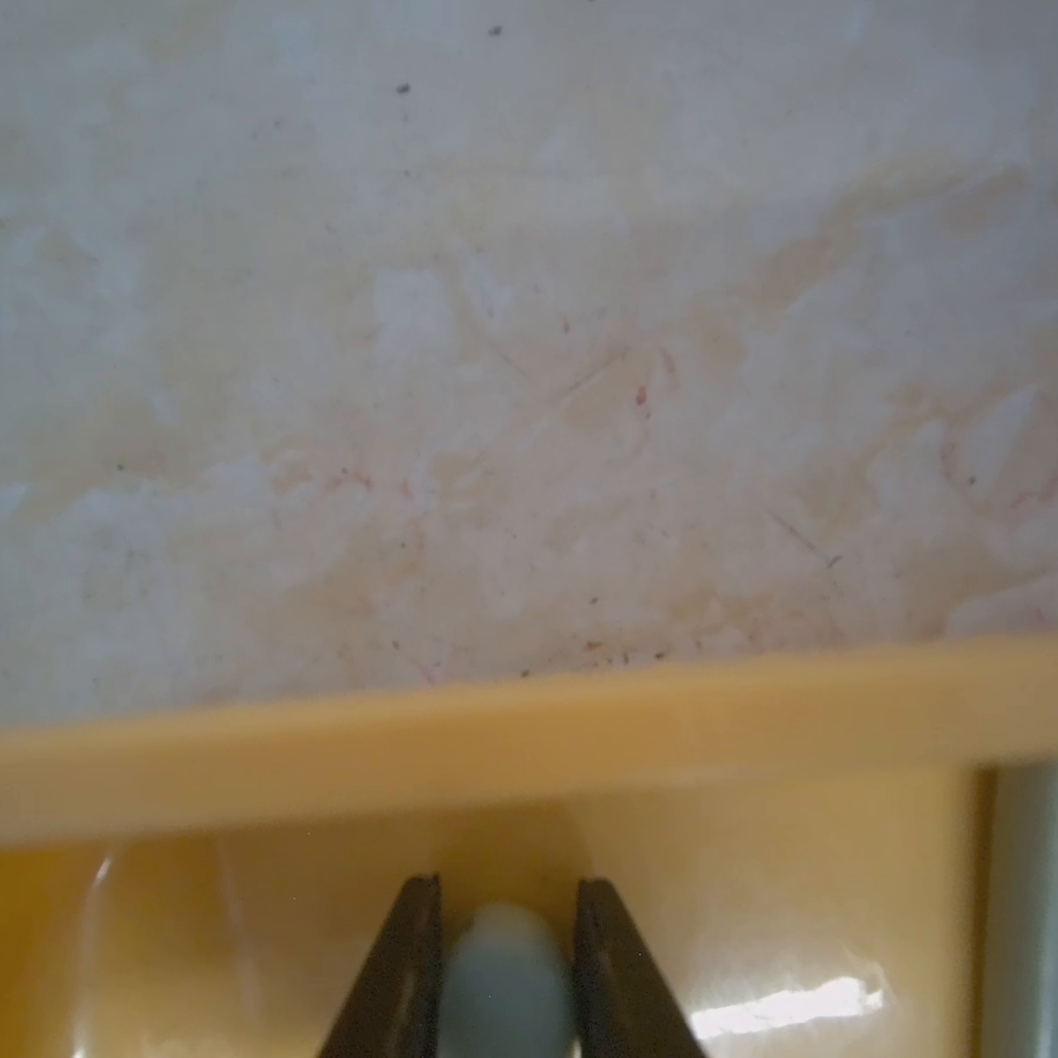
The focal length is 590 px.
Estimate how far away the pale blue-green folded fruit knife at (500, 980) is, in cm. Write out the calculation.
Real span ≈ 1.7 cm
Opposite edges: (443, 980), (569, 980)
Apparent span = 569 − 443 = 126 px
Depth = focal length × real span ÷ apparent span = 590 × 1.7 ÷ 126 = 8.0 cm
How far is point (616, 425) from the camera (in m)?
0.089
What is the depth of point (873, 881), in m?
0.085
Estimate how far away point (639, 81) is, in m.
0.088
